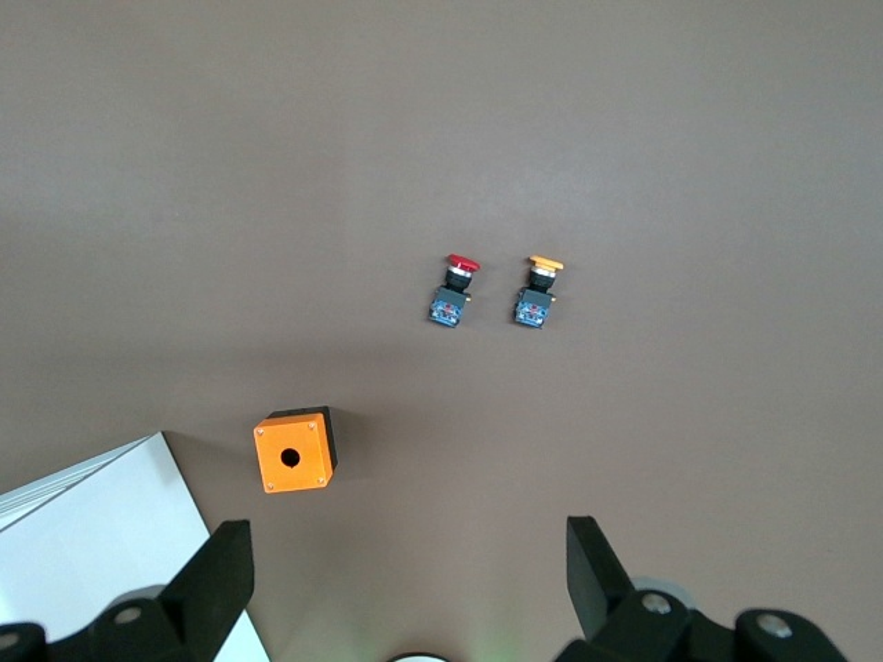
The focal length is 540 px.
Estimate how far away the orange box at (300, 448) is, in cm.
58.3
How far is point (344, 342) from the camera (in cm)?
63.6
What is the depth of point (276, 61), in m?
0.589
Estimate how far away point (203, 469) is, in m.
0.661
